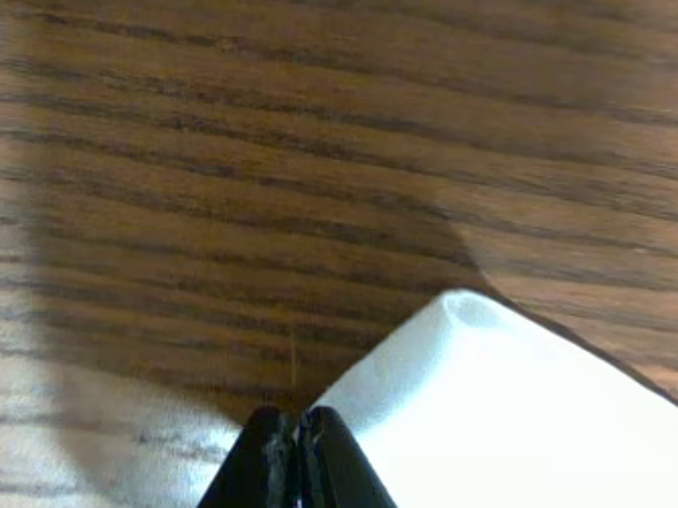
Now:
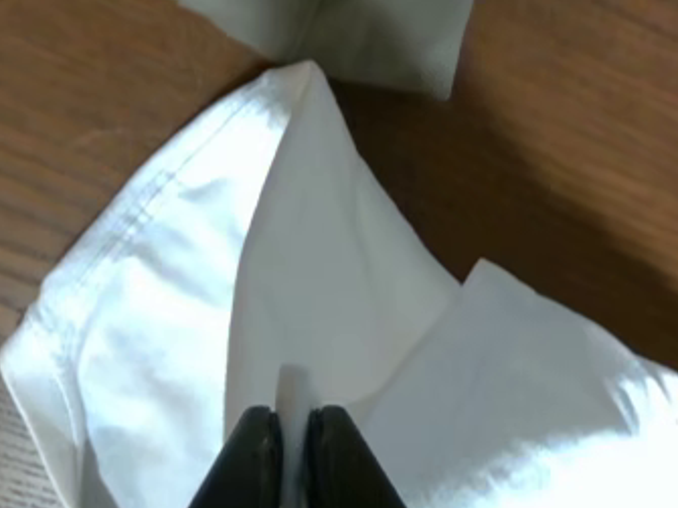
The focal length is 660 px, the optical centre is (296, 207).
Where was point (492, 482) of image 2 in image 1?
out of view
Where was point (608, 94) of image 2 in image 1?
out of view
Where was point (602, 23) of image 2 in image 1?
out of view
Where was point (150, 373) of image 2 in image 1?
out of view
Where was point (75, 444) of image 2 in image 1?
out of view
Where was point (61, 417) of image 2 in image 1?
out of view
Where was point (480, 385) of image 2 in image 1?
out of view
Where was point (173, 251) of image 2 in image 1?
out of view
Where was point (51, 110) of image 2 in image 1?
out of view
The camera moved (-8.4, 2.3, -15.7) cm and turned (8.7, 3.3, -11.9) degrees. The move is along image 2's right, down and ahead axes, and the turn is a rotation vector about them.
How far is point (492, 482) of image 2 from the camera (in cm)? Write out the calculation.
In image 1: out of view, so can't triangulate
Estimated depth ~ 25.1 cm
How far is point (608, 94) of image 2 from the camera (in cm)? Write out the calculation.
In image 1: out of view, so can't triangulate
Estimated depth ~ 24.9 cm
